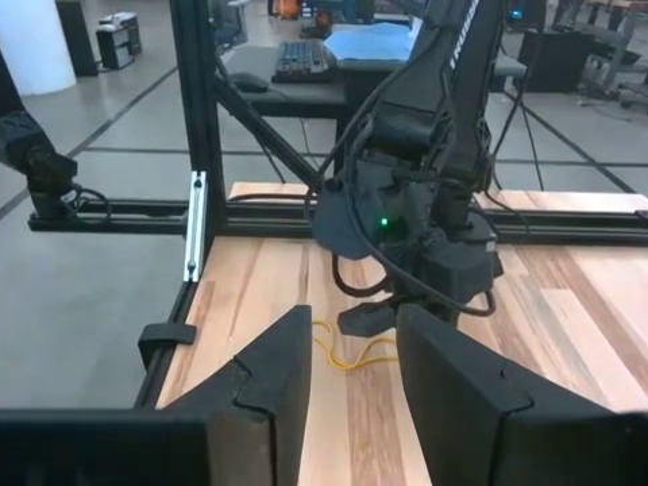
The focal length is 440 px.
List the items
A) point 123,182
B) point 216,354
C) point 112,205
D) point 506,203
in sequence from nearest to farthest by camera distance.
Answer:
point 216,354, point 112,205, point 506,203, point 123,182

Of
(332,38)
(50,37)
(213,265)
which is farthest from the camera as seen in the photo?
(50,37)

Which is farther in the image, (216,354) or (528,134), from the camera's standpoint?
(528,134)

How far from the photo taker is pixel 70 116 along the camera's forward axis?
11.508 ft

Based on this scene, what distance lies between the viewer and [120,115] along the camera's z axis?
141.20 inches

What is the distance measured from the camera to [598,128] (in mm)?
3688

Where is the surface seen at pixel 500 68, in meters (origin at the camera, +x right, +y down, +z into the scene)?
(0.436, -0.433, 1.092)

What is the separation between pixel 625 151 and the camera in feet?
10.764

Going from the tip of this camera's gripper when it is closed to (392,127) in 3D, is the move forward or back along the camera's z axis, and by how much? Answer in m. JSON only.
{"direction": "forward", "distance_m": 0.279}

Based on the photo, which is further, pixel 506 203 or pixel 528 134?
pixel 528 134

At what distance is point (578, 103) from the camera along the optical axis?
167.80 inches

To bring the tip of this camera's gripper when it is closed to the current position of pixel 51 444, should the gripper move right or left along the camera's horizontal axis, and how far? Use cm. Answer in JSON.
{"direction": "left", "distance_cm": 3.0}

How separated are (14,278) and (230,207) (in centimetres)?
167.3

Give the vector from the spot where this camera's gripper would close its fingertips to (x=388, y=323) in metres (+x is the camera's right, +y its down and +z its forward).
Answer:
(0.049, 0.052, 0.282)

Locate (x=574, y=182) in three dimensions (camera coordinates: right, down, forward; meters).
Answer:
(1.622, -0.389, 2.859)

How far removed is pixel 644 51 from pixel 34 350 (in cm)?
570.0

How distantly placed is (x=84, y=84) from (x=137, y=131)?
5.171 feet

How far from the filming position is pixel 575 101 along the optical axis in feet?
14.115

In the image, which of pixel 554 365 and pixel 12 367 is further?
pixel 12 367

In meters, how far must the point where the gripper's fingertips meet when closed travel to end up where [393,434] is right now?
0.341

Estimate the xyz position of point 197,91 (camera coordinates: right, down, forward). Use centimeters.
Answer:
(-15.9, -19.1, 54.6)

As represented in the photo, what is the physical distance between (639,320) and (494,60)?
0.367 m

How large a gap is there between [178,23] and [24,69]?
407.5cm

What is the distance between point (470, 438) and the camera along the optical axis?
0.068 metres

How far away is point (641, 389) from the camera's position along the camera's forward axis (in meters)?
0.459

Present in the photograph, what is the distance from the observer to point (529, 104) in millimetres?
4180

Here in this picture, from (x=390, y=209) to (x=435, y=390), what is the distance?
29.5 cm
